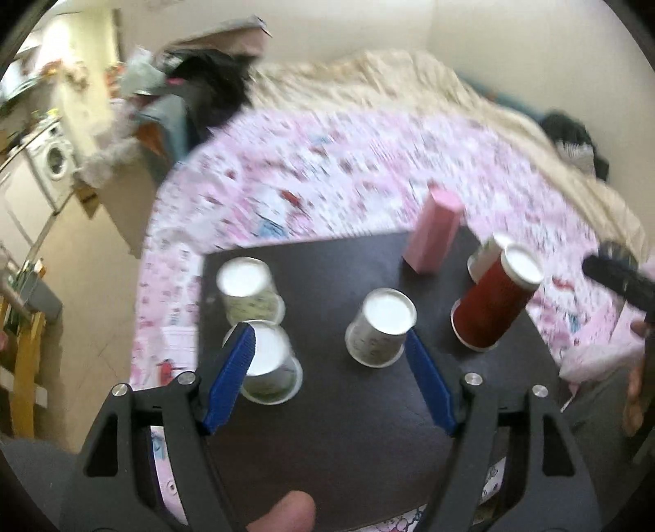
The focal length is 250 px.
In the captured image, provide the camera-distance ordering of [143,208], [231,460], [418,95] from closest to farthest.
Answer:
[231,460]
[143,208]
[418,95]

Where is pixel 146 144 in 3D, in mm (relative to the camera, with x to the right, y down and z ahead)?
(-375, -243, 375)

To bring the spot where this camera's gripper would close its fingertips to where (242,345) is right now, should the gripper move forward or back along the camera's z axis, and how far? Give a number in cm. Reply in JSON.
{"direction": "back", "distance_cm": 3.3}

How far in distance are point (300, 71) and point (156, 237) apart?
4.422 ft

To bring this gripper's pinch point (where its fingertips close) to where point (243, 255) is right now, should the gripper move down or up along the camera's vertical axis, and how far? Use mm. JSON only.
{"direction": "up", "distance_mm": 45}

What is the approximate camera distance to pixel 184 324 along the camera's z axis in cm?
28.6

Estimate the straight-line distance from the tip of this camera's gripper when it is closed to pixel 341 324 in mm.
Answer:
181

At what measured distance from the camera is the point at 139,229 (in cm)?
75.6

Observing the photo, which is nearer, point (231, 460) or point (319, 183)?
point (231, 460)

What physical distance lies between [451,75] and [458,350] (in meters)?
1.566

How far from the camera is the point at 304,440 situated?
8.28 inches

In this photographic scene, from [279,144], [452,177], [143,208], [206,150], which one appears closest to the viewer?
[206,150]

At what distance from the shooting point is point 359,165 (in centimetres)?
56.2

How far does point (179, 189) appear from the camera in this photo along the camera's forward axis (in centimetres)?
42.5

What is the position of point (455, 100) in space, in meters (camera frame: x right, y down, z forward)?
(0.683, -0.878, 1.036)

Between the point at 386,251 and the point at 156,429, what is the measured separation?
0.412 metres

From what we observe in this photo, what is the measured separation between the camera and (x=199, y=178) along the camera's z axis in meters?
0.444

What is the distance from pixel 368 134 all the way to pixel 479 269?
512 mm

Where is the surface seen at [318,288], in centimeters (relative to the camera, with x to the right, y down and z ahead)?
(-1.4, 3.5, 34.0)

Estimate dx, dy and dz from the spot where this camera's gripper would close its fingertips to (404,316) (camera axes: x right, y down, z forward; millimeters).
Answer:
(75, 18, 107)

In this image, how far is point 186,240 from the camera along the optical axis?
374 mm

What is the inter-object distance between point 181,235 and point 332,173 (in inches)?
13.58

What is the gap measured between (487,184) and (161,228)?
0.749 meters

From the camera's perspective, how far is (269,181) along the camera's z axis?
493 mm

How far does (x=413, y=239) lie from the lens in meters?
0.355

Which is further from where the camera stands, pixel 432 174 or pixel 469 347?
pixel 432 174

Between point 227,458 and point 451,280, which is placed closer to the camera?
point 227,458
